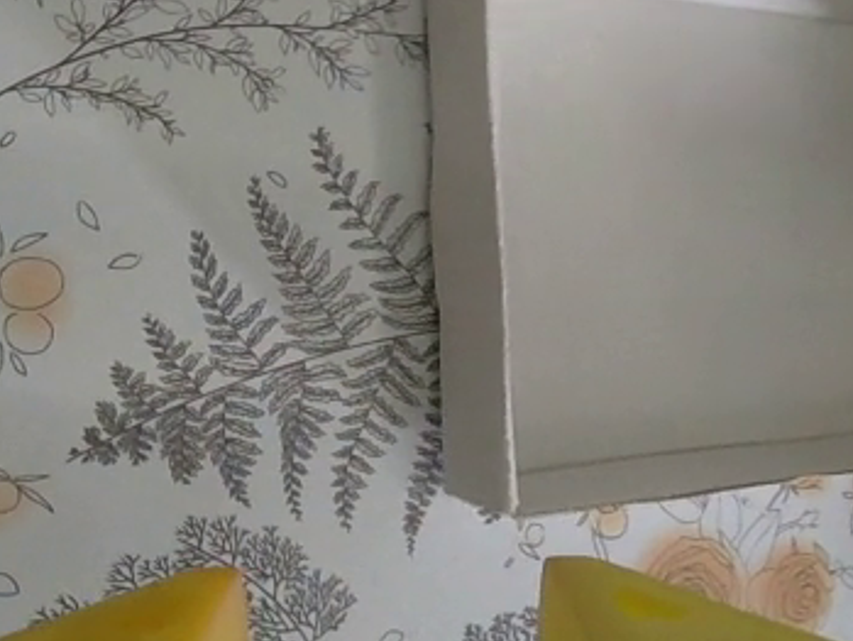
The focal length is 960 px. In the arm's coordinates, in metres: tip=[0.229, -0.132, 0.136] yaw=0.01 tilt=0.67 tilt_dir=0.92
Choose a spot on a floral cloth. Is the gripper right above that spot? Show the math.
Floral cloth: at (13, 277)
Going straight down, the gripper lands at: (144, 459)
Offset right in the image ≈ -0.027 m
Offset up in the image ≈ 0.039 m
Image right, in the arm's axes = (cos(yaw), sin(yaw)) = (cos(0.01), sin(0.01)) = (1.000, 0.010)
Image up, in the arm's axes = (-sin(yaw), cos(yaw)) = (-0.010, 1.000)
Move = offset right × image right + offset up × image up = -0.027 × (1.000, 0.010) + 0.039 × (-0.010, 1.000) = (-0.027, 0.039) m
Target = tip + move = (0.229, -0.132) + (-0.027, 0.039) = (0.202, -0.093) m
Distance to move = √((-0.027)² + 0.039²) = 0.047 m
Lined up (within 0.02 m)? 0.047 ≥ 0.02, so no
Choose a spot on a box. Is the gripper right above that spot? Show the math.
Box: at (741, 52)
Going straight down, the gripper lands at: (144, 459)
Offset right in the image ≈ 0.166 m
Offset up in the image ≈ 0.103 m
Image right, in the arm's axes = (cos(yaw), sin(yaw)) = (cos(0.01), sin(0.01)) = (1.000, 0.010)
Image up, in the arm's axes = (-sin(yaw), cos(yaw)) = (-0.010, 1.000)
Move = offset right × image right + offset up × image up = 0.166 × (1.000, 0.010) + 0.103 × (-0.010, 1.000) = (0.165, 0.105) m
Target = tip + move = (0.229, -0.132) + (0.165, 0.105) = (0.394, -0.027) m
Distance to move = √(0.165² + 0.105²) = 0.196 m
Lined up (within 0.02 m)? 0.196 ≥ 0.02, so no
